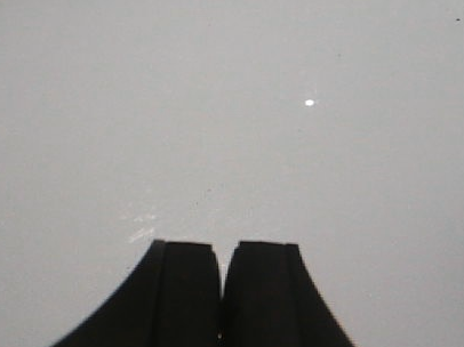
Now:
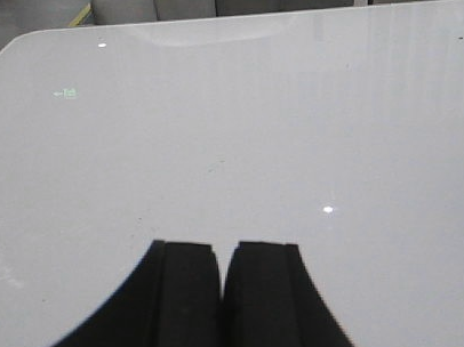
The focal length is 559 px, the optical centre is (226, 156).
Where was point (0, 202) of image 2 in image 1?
out of view
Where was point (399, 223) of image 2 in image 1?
[383, 279]
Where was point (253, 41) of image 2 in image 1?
[242, 8]
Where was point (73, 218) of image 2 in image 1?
[65, 259]
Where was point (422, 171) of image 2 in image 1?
[408, 211]
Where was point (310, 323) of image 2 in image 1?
on the gripper
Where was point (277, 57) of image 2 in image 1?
[267, 35]
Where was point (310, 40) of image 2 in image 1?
[302, 11]
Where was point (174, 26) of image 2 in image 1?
out of view
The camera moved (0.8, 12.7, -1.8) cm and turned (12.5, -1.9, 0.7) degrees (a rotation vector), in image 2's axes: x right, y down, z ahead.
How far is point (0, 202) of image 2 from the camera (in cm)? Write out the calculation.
In image 1: out of view, so can't triangulate
Estimated depth ≈ 46.2 cm
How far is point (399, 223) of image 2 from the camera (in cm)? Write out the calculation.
In image 1: (383, 279)
Lens distortion: small
With the camera's turn undone = (383, 279) rotated by (-12.5, 1.9, -0.7) degrees = (419, 415)
Disparity in y = 415 - 223 = 192 px
Pixels from centre = 415 - 156 = 259 px
Depth = (focal length × move down - pixels from centre × move ahead) / disparity = (559 × 12.7 - 259 × (-1.8)) / 192 = (7099.3 - (-466.2)) / 192 = 7565.5 / 192 = 39.4 cm
